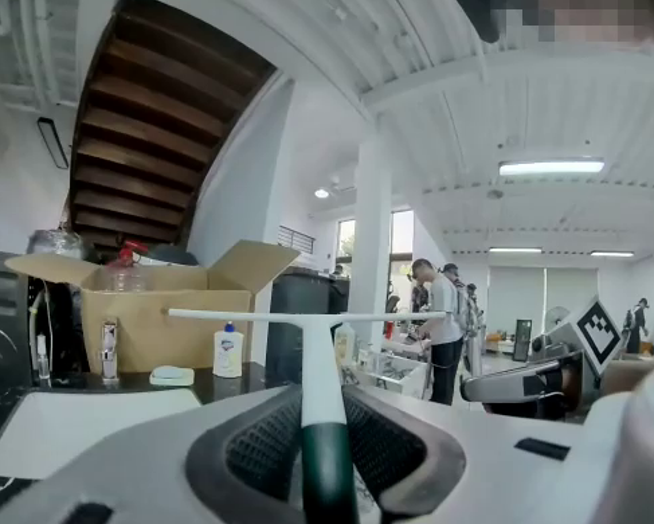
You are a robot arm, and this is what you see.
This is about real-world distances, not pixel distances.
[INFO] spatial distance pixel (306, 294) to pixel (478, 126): 7.7 ft
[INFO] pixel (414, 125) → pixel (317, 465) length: 8.2 ft
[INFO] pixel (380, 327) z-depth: 5.1 ft
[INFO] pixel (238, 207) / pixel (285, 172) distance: 1.4 ft
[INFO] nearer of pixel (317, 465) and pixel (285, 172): pixel (317, 465)
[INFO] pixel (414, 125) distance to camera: 6.1 ft
